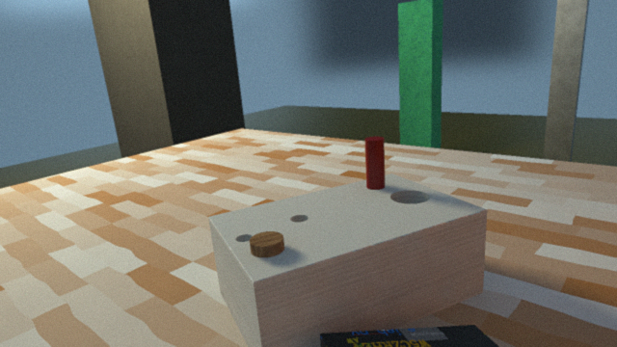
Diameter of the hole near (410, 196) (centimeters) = 3.4 cm
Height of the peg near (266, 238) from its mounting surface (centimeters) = 0.8 cm
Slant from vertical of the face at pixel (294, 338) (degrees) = 0 deg
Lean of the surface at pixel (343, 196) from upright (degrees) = 90 deg
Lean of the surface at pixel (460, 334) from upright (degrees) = 76 deg
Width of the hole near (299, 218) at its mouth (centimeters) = 1.5 cm
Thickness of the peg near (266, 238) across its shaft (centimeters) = 2.3 cm
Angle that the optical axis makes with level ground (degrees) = 17 deg
